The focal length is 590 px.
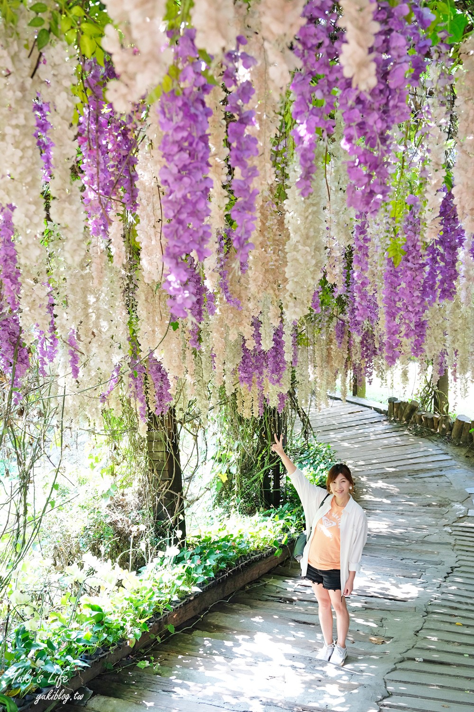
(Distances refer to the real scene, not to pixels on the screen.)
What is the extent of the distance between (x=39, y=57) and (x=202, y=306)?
1.61 metres

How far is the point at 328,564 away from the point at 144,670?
110 cm

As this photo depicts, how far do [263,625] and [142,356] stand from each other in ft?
6.23

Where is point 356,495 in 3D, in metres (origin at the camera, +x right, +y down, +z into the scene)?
(1.31, 1.53, 6.46)

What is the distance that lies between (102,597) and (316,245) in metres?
2.64

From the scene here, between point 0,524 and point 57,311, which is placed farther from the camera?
point 0,524

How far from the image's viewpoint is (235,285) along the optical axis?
164 centimetres

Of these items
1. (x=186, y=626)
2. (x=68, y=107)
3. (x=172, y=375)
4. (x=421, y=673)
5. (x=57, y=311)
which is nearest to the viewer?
(x=68, y=107)

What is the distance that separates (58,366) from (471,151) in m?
2.02

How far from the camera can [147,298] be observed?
2379 mm

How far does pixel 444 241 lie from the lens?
228cm

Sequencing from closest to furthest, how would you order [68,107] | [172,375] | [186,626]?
[68,107], [172,375], [186,626]

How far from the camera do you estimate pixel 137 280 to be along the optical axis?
2535mm

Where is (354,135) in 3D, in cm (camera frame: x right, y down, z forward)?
(21, -39, 106)

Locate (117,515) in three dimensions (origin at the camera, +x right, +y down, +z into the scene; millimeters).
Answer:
(-876, 1164, 4324)

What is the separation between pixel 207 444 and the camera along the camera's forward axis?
16.3 ft

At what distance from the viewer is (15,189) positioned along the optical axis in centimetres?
111

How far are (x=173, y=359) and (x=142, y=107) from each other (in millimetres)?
904

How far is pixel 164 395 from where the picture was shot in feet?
11.5

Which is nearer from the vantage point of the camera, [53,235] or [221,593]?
[53,235]

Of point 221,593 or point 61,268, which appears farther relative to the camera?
point 221,593

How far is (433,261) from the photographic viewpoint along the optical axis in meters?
2.33

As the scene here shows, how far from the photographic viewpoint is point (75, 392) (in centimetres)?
269
